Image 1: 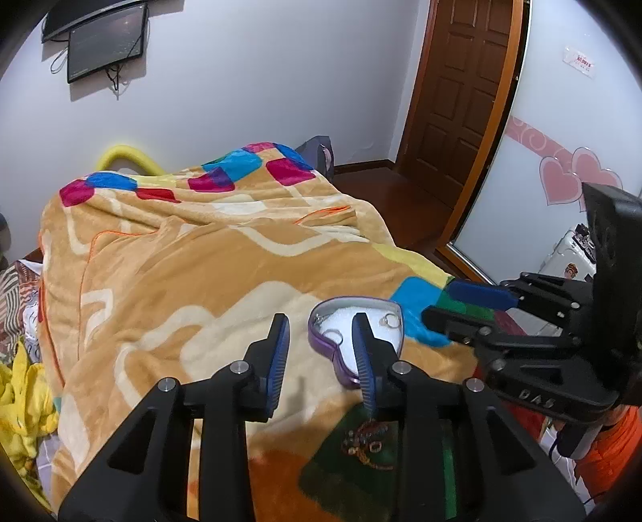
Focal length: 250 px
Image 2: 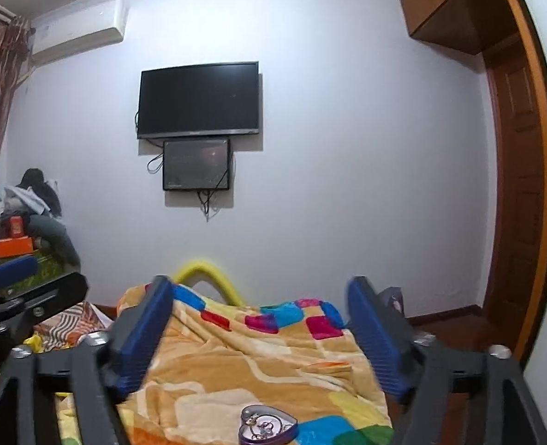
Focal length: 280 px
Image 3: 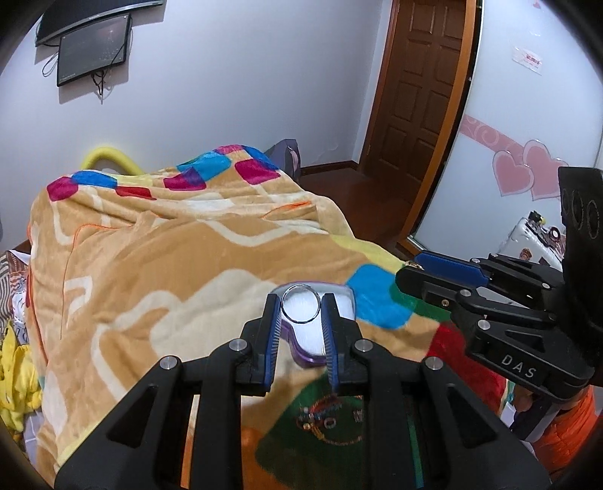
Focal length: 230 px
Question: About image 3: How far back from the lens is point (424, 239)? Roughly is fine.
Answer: Around 120 cm

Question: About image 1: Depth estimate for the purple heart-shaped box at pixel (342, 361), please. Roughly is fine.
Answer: Around 20 cm

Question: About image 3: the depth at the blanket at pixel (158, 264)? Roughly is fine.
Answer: Around 26 cm

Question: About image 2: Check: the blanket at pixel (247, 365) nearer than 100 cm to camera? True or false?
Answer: True

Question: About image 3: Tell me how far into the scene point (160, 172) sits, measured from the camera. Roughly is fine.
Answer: Around 62 cm

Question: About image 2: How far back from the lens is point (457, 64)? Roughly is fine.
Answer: Around 157 cm

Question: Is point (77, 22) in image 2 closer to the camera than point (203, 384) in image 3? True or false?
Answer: False

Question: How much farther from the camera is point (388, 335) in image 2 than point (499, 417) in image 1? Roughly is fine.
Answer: 5 cm

